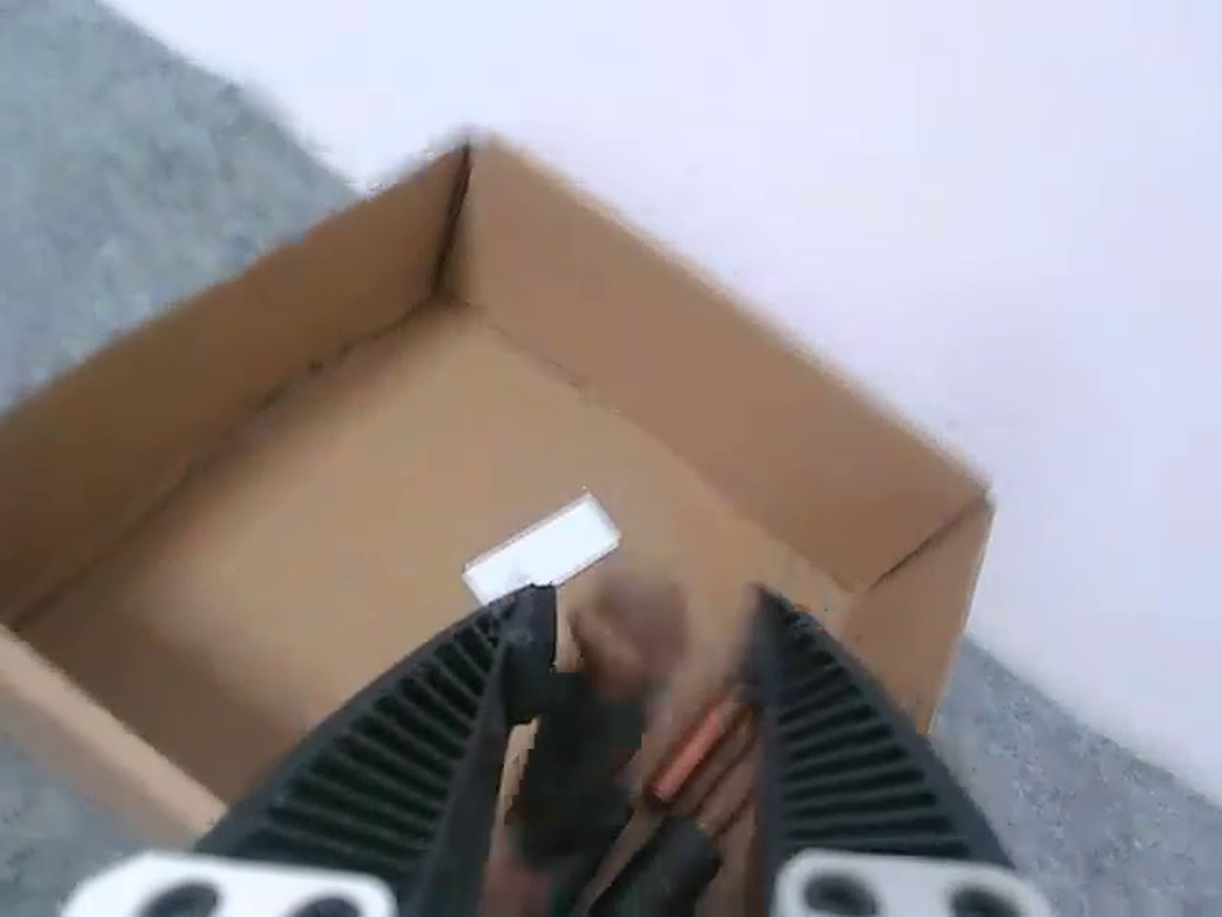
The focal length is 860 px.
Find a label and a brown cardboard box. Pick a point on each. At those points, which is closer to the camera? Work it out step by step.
Label: pixel (548, 553), depth ≈ 26.0 cm
Brown cardboard box: pixel (249, 505), depth ≈ 23.4 cm
Comparison: 23.4 < 26.0
Closer to the camera: brown cardboard box
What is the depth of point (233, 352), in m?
0.217
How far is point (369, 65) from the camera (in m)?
0.292
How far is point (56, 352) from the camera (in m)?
0.239
